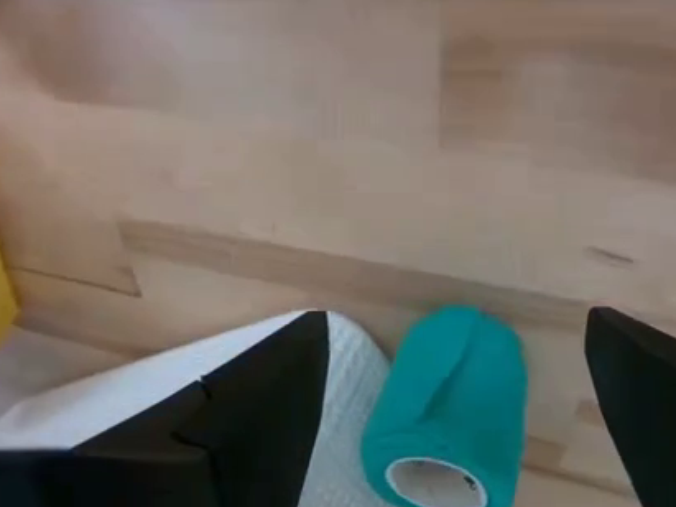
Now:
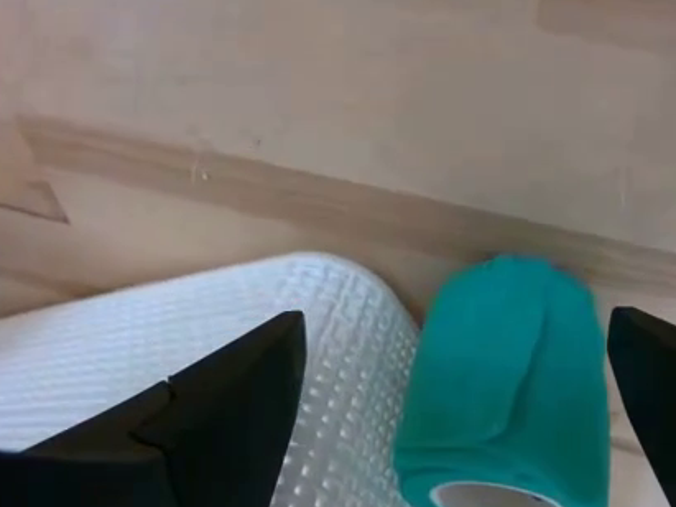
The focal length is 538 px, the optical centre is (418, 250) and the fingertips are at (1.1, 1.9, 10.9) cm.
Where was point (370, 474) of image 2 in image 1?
[347, 468]
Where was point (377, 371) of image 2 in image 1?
[354, 392]
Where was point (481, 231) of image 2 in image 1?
[429, 289]
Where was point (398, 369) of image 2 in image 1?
[371, 390]
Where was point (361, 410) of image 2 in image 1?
[340, 421]
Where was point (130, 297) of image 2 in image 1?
[179, 353]
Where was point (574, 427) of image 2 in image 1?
[496, 423]
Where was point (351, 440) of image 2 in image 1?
[333, 441]
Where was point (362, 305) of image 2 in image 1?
[346, 344]
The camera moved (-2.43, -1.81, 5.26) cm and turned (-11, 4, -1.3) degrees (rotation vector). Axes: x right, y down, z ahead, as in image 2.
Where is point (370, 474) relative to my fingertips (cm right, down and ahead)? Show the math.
In image 1: (347, 468)
Lens distortion: small
Corrected for the turn = (347, 468) rotated by (11, -4, 1.3) degrees = (310, 355)
Parallax in y = 355 - 474 = -119 px
Pixels from centre = 355 - 250 = 105 px
Depth = (focal length * move down - pixels from centre * move ahead) / parallax = (538 * (-1.81) - 105 * 5.26) / (-119) = (-973.78 - 552.3) / (-119) = -1526.08 / (-119) = 12.8 cm
Right of the camera = (x - centre x) * depth / focal length = (370 - 418) * 12.8 / 538 = -1.1 cm
Down from the camera = (y - centre y) * depth / focal length = (474 - 250) * 12.8 / 538 = 5.3 cm
From the fingertips = (right, down, depth) - fingertips = (-1.1, 5.3, 12.8) - (1.1, 1.9, 10.9) = (-2.2, 3.4, 1.9) cm
Between the fingers? no
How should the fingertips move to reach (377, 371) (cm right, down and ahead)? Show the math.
In image 1: (354, 392)
Lens distortion: small
Corrected for the turn = (354, 392) rotated by (11, -4, 1.3) degrees = (316, 285)
Parallax in y = 285 - 371 = -86 px
Pixels from centre = 285 - 250 = 35 px
Depth = (focal length * move down - pixels from centre * move ahead) / parallax = (538 * (-1.81) - 35 * 5.26) / (-86) = (-973.78 - 184.1) / (-86) = -1157.88 / (-86) = 13.5 cm
Right of the camera = (x - centre x) * depth / focal length = (377 - 418) * 13.5 / 538 = -1.0 cm
Down from the camera = (y - centre y) * depth / focal length = (371 - 250) * 13.5 / 538 = 3.0 cm
From the fingertips = (right, down, depth) - fingertips = (-1.0, 3.0, 13.5) - (1.1, 1.9, 10.9) = (-2.1, 1.1, 2.6) cm
Between the fingers? no
